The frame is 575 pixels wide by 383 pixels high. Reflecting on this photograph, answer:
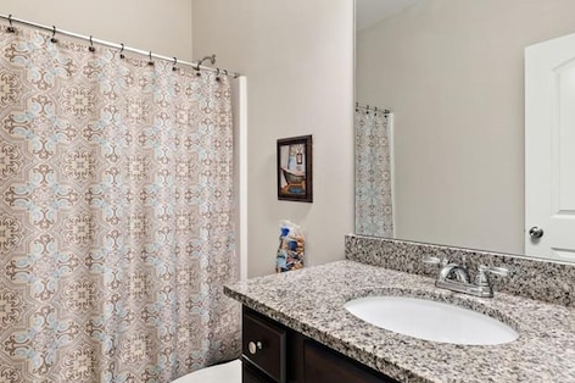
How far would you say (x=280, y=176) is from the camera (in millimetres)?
1721

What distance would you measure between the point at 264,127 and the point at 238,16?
28.7 inches

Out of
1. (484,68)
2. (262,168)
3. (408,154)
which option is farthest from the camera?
(262,168)

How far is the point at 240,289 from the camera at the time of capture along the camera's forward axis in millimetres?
988

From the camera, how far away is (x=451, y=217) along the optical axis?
1.10 metres

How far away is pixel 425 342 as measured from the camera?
2.12ft

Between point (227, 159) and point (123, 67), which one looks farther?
point (227, 159)

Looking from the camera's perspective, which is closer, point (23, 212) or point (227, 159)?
point (23, 212)

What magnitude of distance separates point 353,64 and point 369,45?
3.4 inches

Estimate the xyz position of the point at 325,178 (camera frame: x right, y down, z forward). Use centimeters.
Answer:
(17, -5, 149)

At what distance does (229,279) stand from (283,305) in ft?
4.01

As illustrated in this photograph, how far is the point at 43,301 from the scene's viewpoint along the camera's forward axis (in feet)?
4.75

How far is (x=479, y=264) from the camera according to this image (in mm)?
987

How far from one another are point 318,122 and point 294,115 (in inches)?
6.9

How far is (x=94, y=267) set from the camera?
1.57 meters

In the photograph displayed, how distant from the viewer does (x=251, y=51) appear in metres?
1.94

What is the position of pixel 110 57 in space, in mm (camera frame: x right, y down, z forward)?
(-825, -622, 1650)

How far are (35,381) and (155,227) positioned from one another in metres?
0.77

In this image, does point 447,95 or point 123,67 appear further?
point 123,67

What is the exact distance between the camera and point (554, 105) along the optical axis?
87cm

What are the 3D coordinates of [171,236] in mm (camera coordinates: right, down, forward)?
(-594, 229, 1780)

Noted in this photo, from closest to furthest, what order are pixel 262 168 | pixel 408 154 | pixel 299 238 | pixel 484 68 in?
pixel 484 68 < pixel 408 154 < pixel 299 238 < pixel 262 168

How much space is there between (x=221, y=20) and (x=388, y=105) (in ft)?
4.72
